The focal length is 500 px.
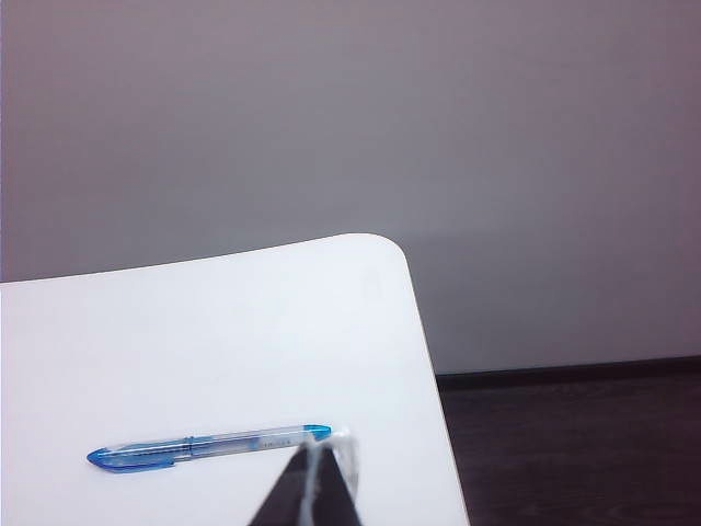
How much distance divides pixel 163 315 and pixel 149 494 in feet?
0.529

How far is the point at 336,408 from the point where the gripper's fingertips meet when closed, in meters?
0.245

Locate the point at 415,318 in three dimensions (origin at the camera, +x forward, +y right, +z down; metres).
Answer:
(0.394, 0.047, 0.045)

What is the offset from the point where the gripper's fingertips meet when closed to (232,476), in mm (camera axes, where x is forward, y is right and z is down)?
(204, -65, 92)

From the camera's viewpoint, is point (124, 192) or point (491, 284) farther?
point (491, 284)

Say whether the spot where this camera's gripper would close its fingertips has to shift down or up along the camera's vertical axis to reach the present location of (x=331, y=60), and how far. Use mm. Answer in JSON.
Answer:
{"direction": "up", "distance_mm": 319}

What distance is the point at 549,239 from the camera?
0.895m

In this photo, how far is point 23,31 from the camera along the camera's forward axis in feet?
2.173

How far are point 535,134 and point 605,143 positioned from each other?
11.6 centimetres

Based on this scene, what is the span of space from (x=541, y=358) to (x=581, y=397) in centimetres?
16.7

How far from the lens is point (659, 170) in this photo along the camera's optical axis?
0.820 meters

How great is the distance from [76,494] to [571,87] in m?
0.763

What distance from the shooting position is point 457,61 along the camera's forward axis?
710 mm

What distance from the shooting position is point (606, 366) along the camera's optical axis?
1117 mm

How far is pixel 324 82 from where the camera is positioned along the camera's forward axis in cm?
71.9

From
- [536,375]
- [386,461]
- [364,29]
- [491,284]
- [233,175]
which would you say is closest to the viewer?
[386,461]

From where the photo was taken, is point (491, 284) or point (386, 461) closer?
point (386, 461)

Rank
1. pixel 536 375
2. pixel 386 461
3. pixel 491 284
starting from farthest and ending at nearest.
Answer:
pixel 536 375 → pixel 491 284 → pixel 386 461

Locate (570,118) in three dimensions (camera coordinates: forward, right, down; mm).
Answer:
(765, 326, -218)

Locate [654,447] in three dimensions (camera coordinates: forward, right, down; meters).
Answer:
(1.037, 0.618, 0.387)

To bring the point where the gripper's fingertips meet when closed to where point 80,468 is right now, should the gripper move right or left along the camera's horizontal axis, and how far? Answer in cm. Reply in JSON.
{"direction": "left", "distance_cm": 16.4}

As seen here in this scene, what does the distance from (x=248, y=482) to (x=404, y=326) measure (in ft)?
0.524

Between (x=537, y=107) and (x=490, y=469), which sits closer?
(x=537, y=107)

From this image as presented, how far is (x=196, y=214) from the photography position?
2.752 ft

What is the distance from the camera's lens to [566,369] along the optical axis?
3.693 feet

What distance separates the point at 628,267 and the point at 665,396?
0.395 meters

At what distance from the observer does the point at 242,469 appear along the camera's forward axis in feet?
0.994
